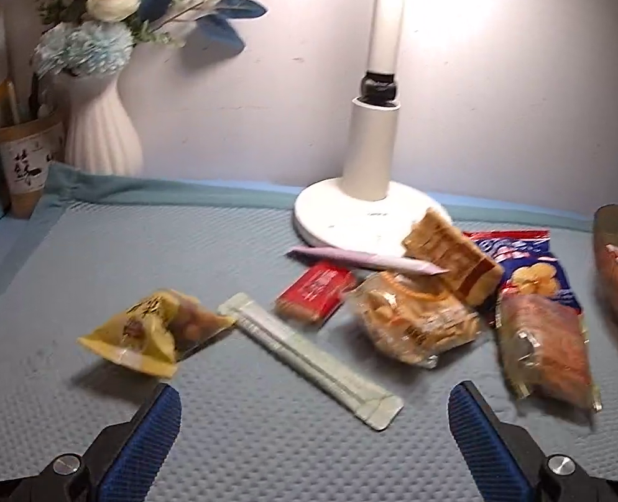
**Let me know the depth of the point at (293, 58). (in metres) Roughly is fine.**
0.39 m.

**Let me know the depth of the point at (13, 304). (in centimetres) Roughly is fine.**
25 cm.

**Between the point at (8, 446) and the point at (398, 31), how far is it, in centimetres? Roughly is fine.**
43 cm.

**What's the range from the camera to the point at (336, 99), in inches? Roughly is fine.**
16 in.

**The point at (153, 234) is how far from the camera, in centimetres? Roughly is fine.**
34 cm.

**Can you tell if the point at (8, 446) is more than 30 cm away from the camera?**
No.

